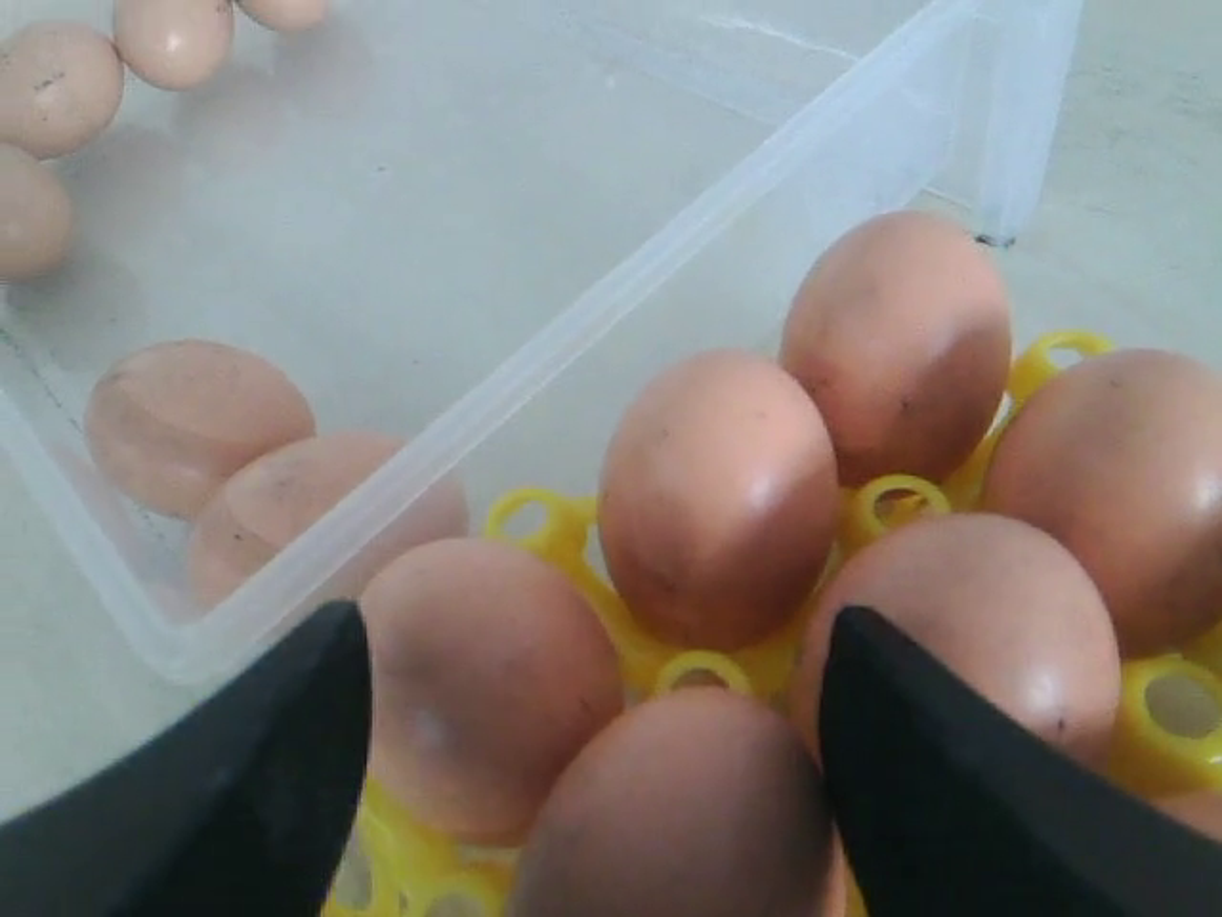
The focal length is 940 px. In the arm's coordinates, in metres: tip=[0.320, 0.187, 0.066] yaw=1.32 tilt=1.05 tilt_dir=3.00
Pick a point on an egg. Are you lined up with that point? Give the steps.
Egg: at (678, 803)
Where the gripper would land if lowered vertically: (626, 726)
Offset right in the image ≈ 0.009 m
Offset up in the image ≈ -0.019 m
Image right, in the arm's axes = (cos(yaw), sin(yaw)) = (cos(1.32), sin(1.32)) = (0.248, 0.969)
Image up, in the arm's axes = (-sin(yaw), cos(yaw)) = (-0.969, 0.248)
Move = offset right × image right + offset up × image up = 0.009 × (0.248, 0.969) + (-0.019) × (-0.969, 0.248) = (0.021, 0.004) m
Goal = tip + move = (0.320, 0.187) + (0.021, 0.004) = (0.341, 0.191) m
Distance to move = √(0.021² + 0.004²) = 0.021 m
Lined up (within 0.02 m)? 0.021 ≥ 0.02, so no
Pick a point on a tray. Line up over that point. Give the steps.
Tray: at (877, 503)
Where the gripper would land if lowered vertically: (626, 726)
Offset right in the image ≈ 0.043 m
Offset up in the image ≈ 0.041 m
Image right, in the arm's axes = (cos(yaw), sin(yaw)) = (cos(1.32), sin(1.32)) = (0.248, 0.969)
Image up, in the arm's axes = (-sin(yaw), cos(yaw)) = (-0.969, 0.248)
Move = offset right × image right + offset up × image up = 0.043 × (0.248, 0.969) + 0.041 × (-0.969, 0.248) = (-0.029, 0.052) m
Goal = tip + move = (0.320, 0.187) + (-0.029, 0.052) = (0.291, 0.239) m
Distance to move = √((-0.029)² + 0.052²) = 0.060 m
Lined up already (within 0.02 m)? 0.060 ≥ 0.02, so no
